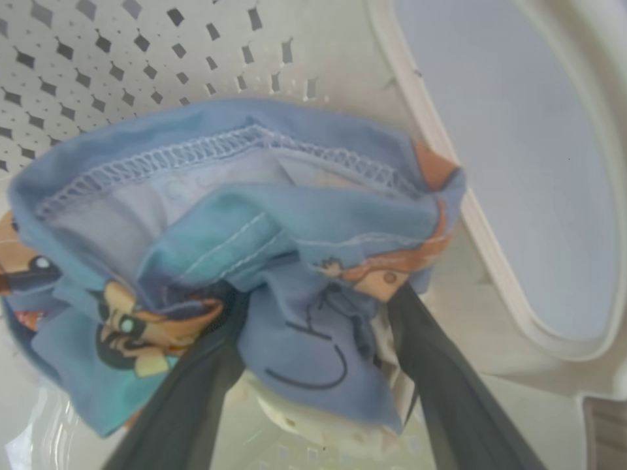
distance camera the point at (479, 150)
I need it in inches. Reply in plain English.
Measured from the camera, the point at (479, 150) is 9.2 inches away.
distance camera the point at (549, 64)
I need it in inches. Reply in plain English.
Measured from the camera, the point at (549, 64) is 9.5 inches away.
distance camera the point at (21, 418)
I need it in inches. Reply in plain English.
Measured from the camera, the point at (21, 418) is 6.5 inches away.
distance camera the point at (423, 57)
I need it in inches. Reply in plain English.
Measured from the camera, the point at (423, 57) is 9.0 inches away.
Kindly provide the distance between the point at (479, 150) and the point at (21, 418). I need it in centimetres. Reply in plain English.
Measured in 3D, the distance from the point at (479, 150) to the point at (21, 418) is 32.4 centimetres.
